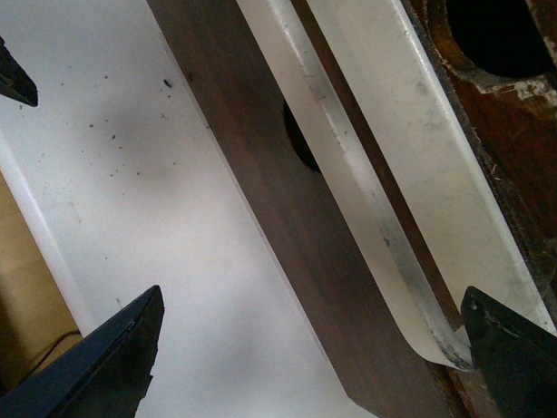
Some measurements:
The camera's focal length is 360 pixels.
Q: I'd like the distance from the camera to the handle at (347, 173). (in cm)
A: 9.7 cm
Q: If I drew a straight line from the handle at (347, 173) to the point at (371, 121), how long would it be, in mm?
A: 30 mm
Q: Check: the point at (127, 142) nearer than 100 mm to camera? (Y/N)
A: N
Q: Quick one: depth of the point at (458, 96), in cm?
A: 10.1 cm
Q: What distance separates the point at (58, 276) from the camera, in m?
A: 0.213 m
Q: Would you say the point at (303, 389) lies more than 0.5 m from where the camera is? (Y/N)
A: N
